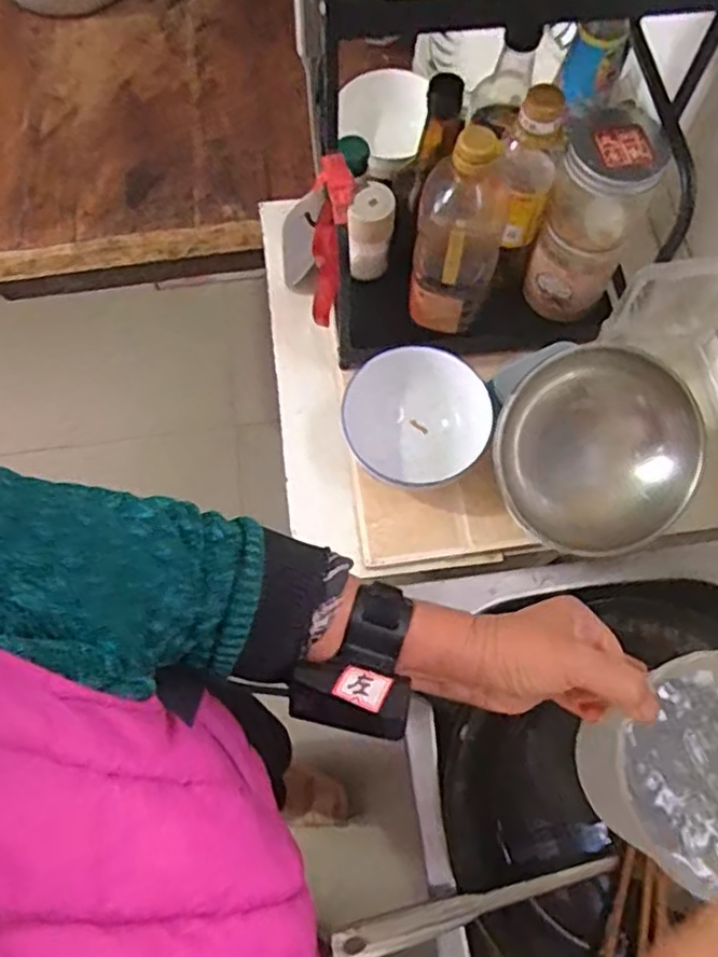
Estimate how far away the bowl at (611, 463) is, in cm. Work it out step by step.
Opposite edges: (492, 449), (706, 449)
Physical size ≈ 18.4 cm
Size in the image = 706 − 492 = 214 px
Focal length ≈ 720 px
Depth = focal length × physical size / size in the image = 720 × 18.4 / 214 = 61.9 cm
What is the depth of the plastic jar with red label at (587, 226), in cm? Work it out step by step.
Opposite edges: (636, 106), (543, 318)
Physical size ≈ 22.5 cm
Size in the image = √((636 − 543)² + (318 − 106)²) = 232 px
Depth = focal length × physical size / size in the image = 720 × 22.5 / 232 = 69.8 cm
